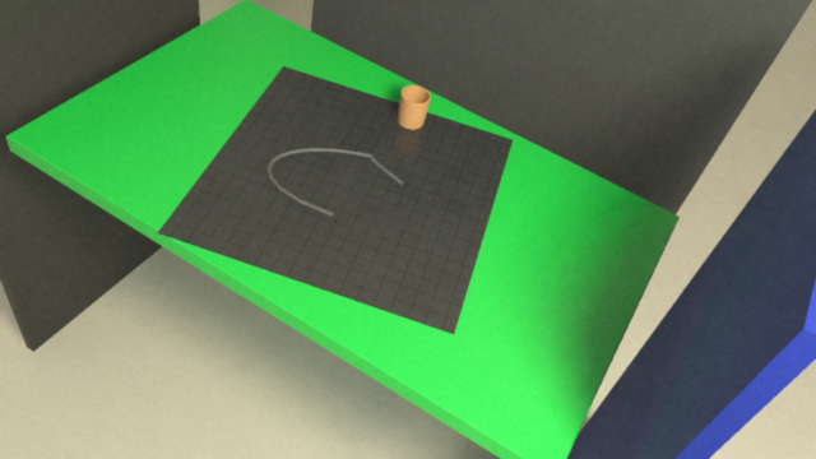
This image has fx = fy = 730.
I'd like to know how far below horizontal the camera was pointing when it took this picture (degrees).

About 47°.

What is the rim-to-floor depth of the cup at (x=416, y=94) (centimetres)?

About 4.9 cm.

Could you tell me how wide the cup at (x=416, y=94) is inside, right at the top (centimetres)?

About 4.2 cm.

